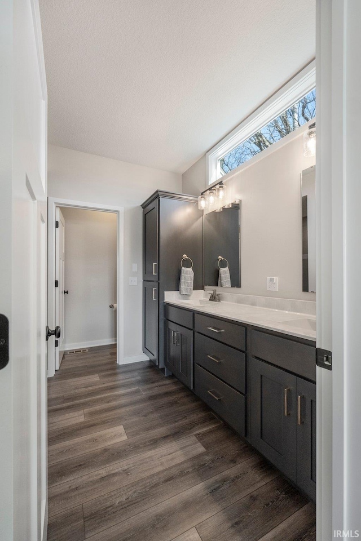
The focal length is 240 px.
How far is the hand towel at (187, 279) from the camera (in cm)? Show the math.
Opposite edges: (187, 267), (185, 295)
Actual size ≈ 32.8 cm
Apparent size = √((187 - 185)² + (295 - 267)²) = 28 px
Depth = focal length × actual size / apparent size = 240 × 32.8 / 28 = 281.1 cm
